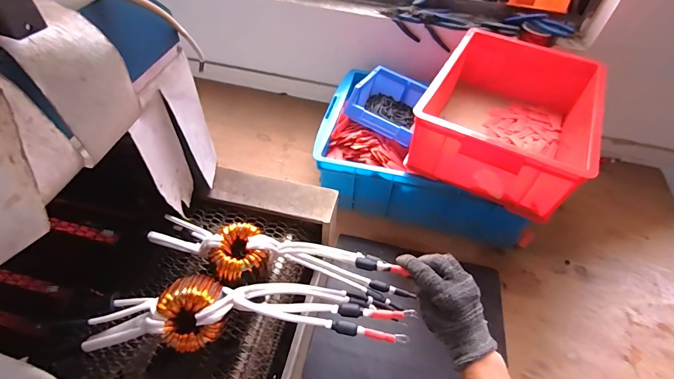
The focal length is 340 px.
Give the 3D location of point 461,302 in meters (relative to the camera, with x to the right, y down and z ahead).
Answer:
(0.137, 0.124, 0.378)

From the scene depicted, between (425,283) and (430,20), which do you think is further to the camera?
(430,20)

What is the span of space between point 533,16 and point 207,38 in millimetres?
905

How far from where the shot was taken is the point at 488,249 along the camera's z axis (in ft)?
2.62

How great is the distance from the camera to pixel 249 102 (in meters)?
1.12

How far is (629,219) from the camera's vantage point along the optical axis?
84.1 cm

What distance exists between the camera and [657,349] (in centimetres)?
68.4

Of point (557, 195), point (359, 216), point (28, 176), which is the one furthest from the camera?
point (359, 216)

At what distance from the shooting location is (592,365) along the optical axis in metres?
0.64

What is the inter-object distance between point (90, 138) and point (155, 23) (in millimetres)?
169

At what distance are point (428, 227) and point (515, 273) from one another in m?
0.21

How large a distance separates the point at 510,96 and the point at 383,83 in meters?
0.34

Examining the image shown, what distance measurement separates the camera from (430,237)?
0.84 metres

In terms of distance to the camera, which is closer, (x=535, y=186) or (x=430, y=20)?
(x=535, y=186)

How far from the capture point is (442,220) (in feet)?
2.63

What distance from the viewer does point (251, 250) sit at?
0.47 m

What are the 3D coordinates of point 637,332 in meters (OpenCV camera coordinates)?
(0.611, 0.292, 0.699)

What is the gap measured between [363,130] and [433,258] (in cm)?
44.7

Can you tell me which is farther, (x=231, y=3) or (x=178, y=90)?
(x=231, y=3)

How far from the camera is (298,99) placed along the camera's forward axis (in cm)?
119.6

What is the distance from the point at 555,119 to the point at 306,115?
70.9 centimetres

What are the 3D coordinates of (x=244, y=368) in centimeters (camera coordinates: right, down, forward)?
(-11.7, 22.8, 43.7)

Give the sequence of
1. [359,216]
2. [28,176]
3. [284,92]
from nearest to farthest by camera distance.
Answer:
[28,176]
[359,216]
[284,92]
